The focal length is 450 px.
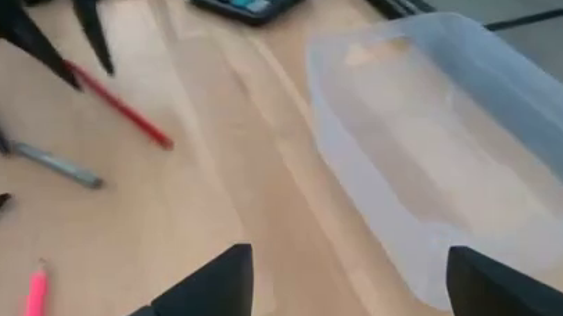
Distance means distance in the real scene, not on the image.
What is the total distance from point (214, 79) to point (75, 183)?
15.5cm

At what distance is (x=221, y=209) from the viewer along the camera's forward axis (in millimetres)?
310

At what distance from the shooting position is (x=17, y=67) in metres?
0.435

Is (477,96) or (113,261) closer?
(113,261)

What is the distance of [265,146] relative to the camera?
0.357 meters

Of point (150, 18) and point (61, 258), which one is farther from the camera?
point (150, 18)

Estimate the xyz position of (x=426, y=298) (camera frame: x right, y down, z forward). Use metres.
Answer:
(0.085, 0.082, 0.251)

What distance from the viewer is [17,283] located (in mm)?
271

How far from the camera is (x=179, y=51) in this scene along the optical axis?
1.490 ft

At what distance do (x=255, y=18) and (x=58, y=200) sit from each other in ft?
0.898

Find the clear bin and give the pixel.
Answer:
[484, 148]

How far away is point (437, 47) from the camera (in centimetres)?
37.7

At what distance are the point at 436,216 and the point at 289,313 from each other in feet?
0.411

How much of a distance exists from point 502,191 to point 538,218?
0.102 ft

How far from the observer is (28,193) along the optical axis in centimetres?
32.2

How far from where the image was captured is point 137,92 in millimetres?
408

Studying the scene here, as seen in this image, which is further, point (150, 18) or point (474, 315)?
point (150, 18)

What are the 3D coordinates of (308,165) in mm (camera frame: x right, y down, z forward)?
(21, 6, 341)
